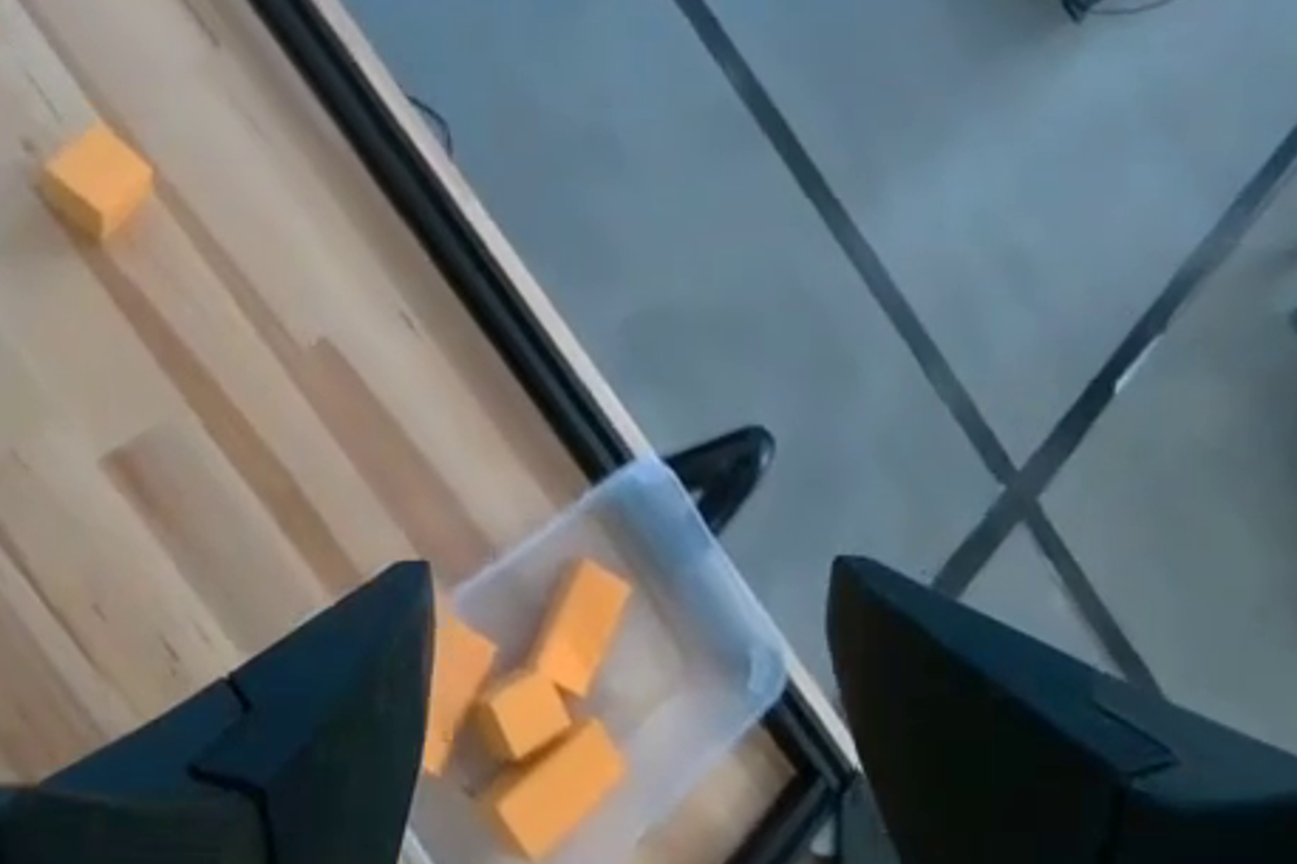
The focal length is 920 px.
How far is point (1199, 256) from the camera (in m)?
2.519
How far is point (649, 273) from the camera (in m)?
1.662
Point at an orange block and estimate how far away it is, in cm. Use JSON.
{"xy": [547, 794], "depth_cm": 39.9}
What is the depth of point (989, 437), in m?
1.985
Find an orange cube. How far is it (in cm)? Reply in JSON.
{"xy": [590, 601], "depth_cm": 44.5}
